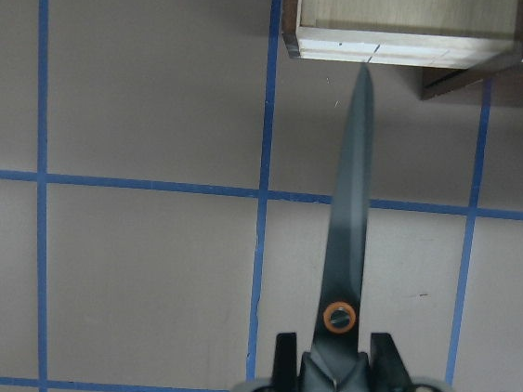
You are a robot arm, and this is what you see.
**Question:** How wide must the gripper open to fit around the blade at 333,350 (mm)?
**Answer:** 12 mm

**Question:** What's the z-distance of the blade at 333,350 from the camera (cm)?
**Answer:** 14.2 cm

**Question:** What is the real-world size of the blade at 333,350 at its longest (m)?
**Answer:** 0.093 m

